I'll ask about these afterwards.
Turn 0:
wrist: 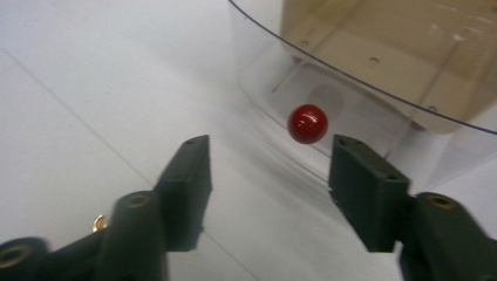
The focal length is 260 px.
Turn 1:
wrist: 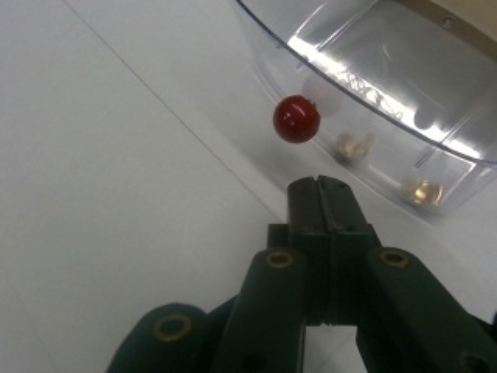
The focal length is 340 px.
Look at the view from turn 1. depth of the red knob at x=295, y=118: 12 centimetres
